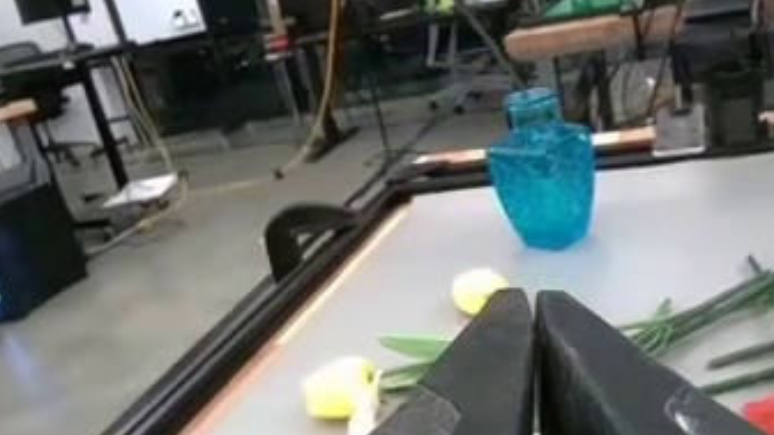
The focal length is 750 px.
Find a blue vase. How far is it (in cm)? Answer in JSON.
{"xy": [542, 171], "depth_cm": 60.1}
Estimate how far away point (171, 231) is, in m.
3.951
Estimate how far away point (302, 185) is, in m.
4.123
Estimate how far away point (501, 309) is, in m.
0.098
